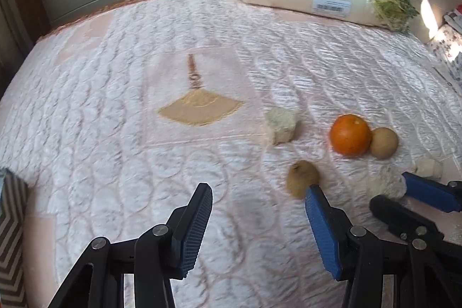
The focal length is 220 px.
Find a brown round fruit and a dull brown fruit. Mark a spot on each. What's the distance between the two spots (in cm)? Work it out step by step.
Brown round fruit: pixel (385, 138), depth ≈ 15.5 cm
Dull brown fruit: pixel (302, 174), depth ≈ 13.9 cm
Gap in the image plane ≈ 7.7 cm
Depth gap = 15.5 − 13.9 = 1.6 cm
Straight-line distance = √(gap in the image plane² + depth gap²) = √(7.7² + 1.6²) = 7.9 cm
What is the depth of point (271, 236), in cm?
13.1
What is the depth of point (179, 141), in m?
0.17
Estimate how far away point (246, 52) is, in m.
0.24
